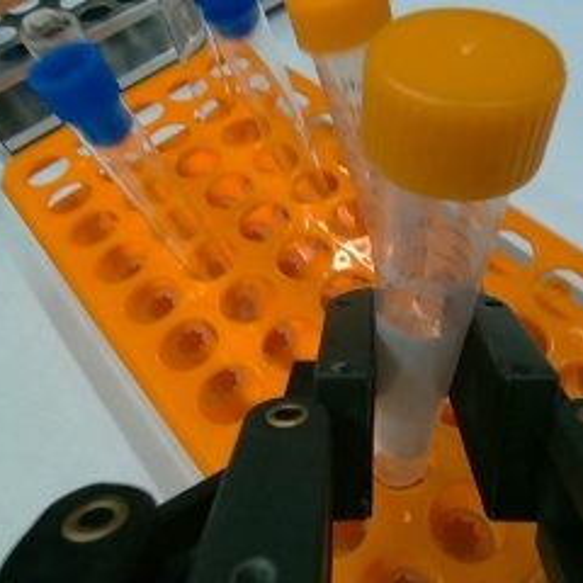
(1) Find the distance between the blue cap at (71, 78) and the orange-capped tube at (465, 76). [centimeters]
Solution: 9.8 cm
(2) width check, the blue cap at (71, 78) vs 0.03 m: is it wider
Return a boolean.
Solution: false
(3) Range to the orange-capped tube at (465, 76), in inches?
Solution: 1.9 in
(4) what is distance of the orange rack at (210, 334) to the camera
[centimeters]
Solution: 16.3 cm
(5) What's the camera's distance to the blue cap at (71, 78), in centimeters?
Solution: 11.1 cm
